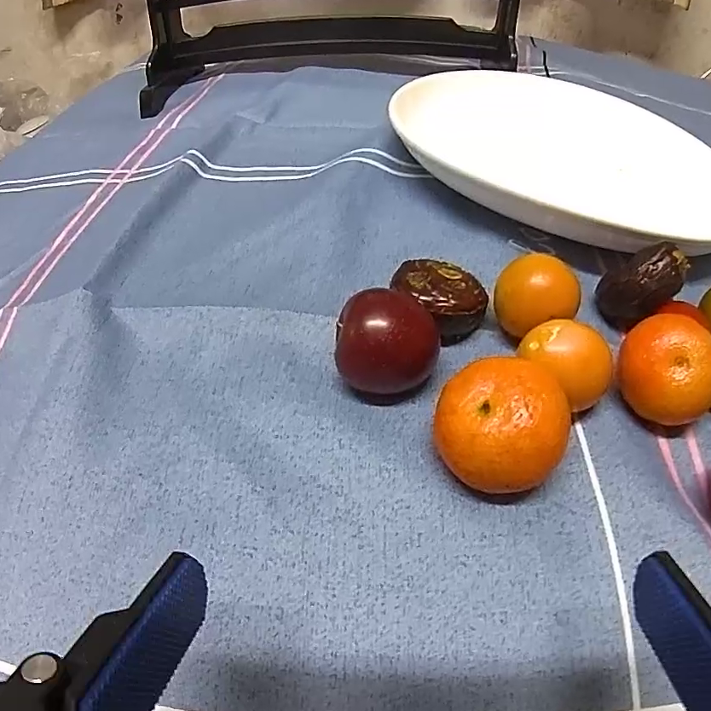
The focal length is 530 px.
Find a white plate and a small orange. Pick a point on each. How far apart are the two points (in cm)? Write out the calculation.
White plate: at (570, 161), depth ≈ 33.1 cm
Small orange: at (500, 430), depth ≈ 15.2 cm
Gap in the image plane ≈ 20.1 cm
Depth gap = 33.1 - 15.2 = 17.9 cm
Total distance = sqrt(gap in the image plane^2 + depth gap^2) = sqrt(20.1^2 + 17.9^2) = 26.9 cm
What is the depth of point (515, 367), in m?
0.16
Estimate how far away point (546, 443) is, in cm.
15.4
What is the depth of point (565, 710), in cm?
13.0
